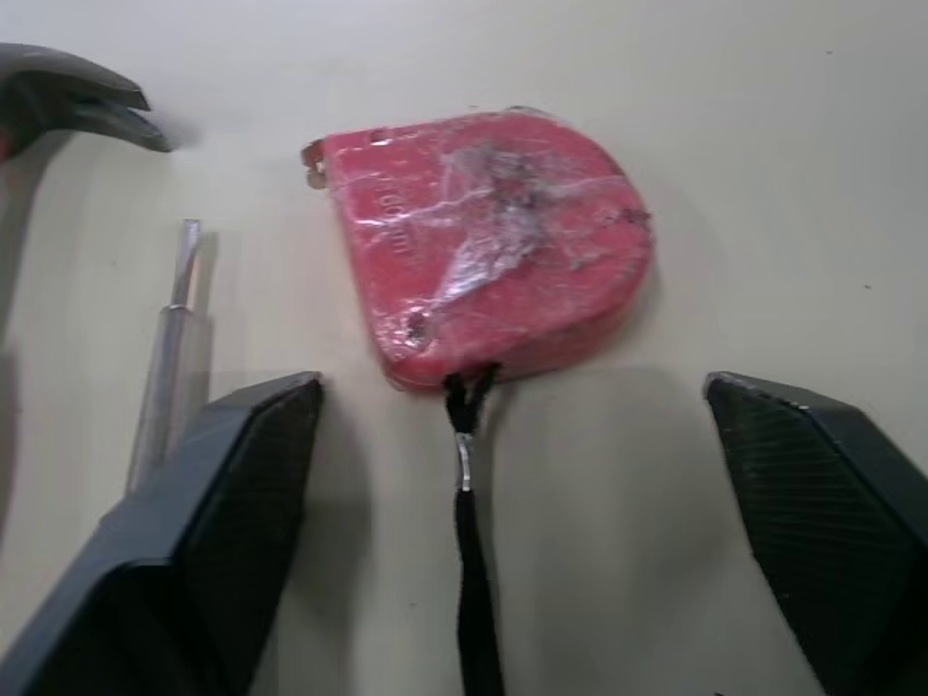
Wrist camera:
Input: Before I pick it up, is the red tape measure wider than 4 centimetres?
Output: Yes
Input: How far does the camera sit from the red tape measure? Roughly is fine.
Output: Around 10 centimetres
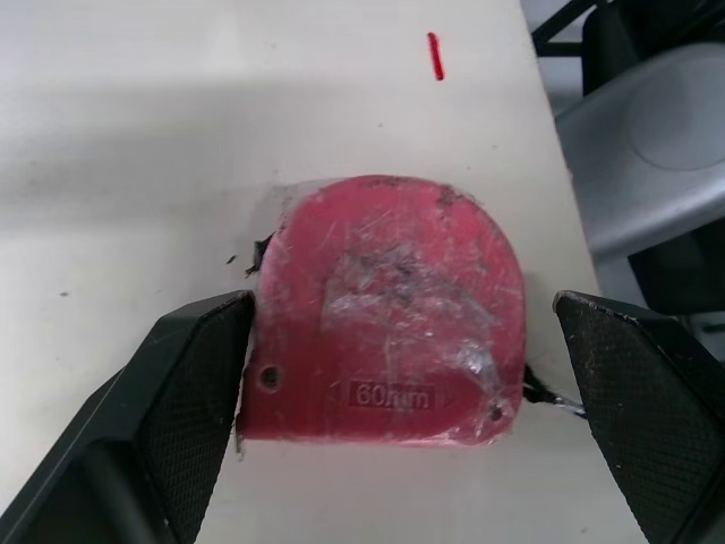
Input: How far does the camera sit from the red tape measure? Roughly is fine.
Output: Around 9 centimetres
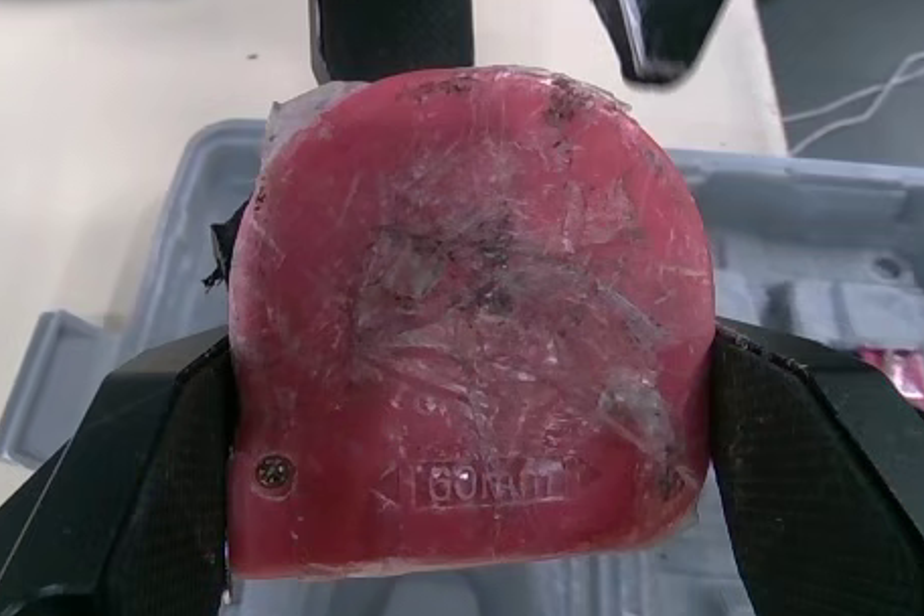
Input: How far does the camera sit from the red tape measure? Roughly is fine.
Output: Around 9 centimetres
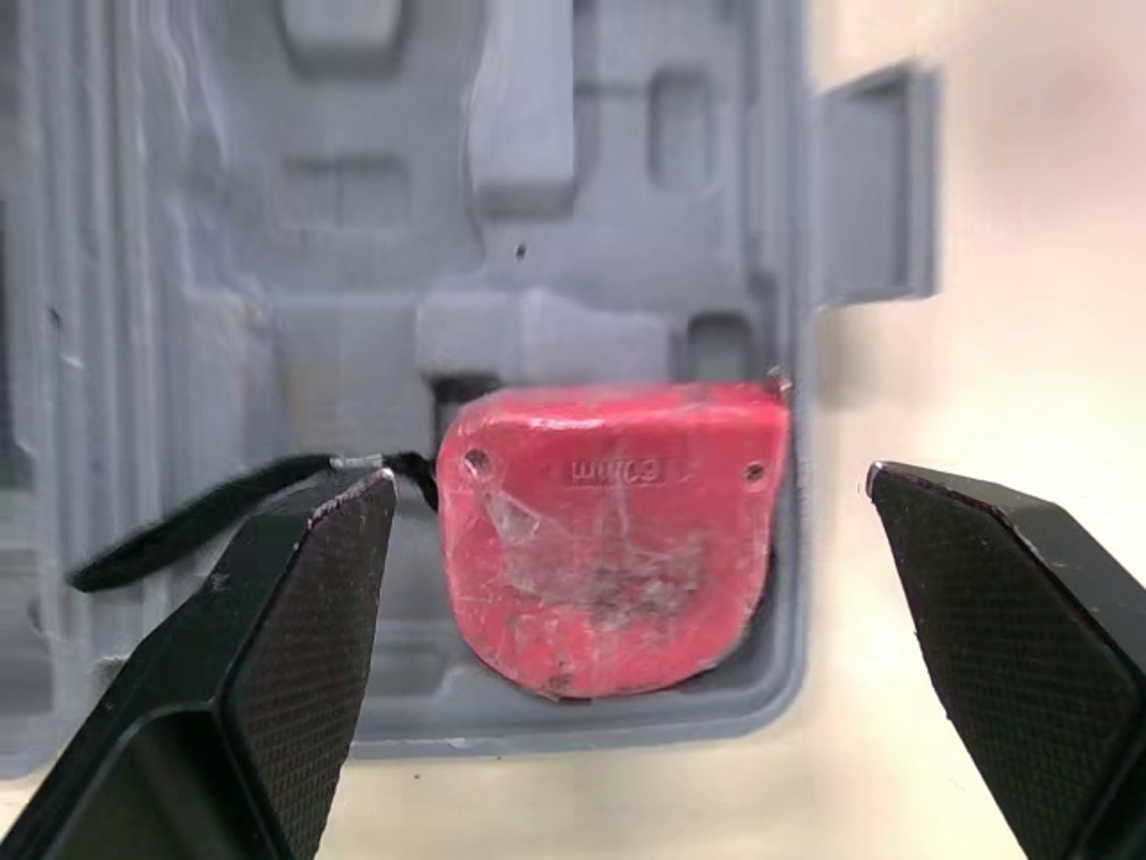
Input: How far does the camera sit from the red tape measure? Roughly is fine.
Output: Around 11 centimetres
